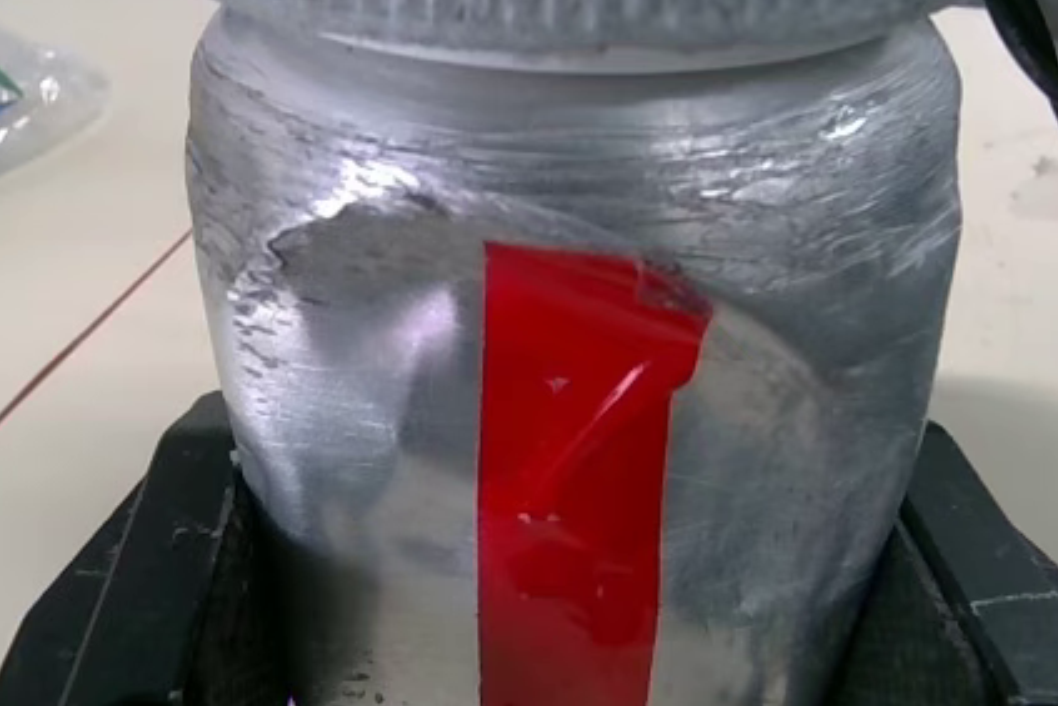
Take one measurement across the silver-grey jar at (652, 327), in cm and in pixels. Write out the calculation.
Physical size ≈ 4.6 cm
Opposite edges: (211, 327), (939, 327)
Size in pixels = 939 − 211 = 728 px
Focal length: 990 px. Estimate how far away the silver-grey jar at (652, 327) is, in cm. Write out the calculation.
Depth = focal length × physical size ÷ size in pixels = 990 × 4.6 ÷ 728 = 6.3 cm
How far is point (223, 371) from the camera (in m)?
0.068
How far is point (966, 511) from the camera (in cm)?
6.7
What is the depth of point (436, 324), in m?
0.057
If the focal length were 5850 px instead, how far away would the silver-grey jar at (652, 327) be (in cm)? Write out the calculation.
Depth = focal length × physical size ÷ size in pixels = 5850 × 4.6 ÷ 728 = 37.0 cm
